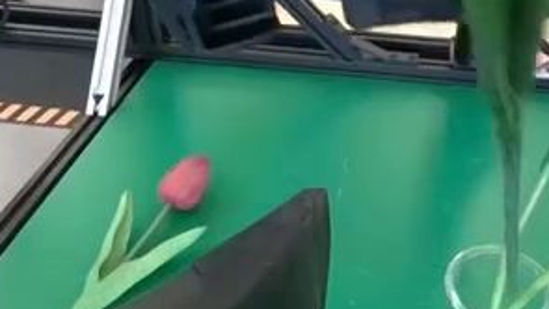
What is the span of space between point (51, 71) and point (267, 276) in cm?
71.2

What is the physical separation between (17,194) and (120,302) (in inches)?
5.94

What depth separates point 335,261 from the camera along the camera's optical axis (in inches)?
17.80

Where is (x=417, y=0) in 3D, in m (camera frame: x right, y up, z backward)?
(0.049, 0.053, -0.200)

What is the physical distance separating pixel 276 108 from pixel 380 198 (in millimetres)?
165

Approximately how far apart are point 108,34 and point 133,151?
135 mm

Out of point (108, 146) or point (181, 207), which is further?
point (108, 146)

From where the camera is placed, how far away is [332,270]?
0.44 metres

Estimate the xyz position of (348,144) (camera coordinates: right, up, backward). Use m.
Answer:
(0.070, 0.010, -0.560)

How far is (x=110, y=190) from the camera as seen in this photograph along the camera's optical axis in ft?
1.75

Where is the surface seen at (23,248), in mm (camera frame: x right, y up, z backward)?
(-178, -67, -489)

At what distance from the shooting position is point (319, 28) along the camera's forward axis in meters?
0.63

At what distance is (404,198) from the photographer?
1.633ft

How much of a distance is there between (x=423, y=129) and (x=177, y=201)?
0.773 ft

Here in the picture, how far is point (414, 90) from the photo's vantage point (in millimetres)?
625

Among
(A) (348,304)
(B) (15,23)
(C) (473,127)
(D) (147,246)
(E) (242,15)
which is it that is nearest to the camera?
(E) (242,15)

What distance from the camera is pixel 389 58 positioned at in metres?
0.64

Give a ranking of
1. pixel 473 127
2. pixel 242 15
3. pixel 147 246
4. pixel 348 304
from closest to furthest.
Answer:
pixel 242 15 < pixel 348 304 < pixel 147 246 < pixel 473 127

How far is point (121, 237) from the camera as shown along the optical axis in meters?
0.49

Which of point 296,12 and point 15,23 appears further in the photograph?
point 15,23

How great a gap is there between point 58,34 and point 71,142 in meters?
0.20

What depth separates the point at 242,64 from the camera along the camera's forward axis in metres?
0.68
